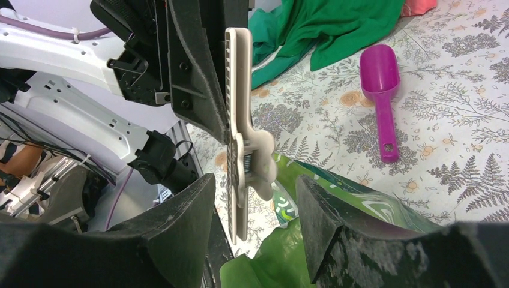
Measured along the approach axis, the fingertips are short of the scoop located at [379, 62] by 31.7 cm.
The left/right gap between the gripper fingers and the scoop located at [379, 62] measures 21.2 cm to the right.
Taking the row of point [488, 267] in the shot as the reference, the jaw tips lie above it.
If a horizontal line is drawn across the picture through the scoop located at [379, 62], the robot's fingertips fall below it.
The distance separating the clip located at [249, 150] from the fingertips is 1.8 cm.
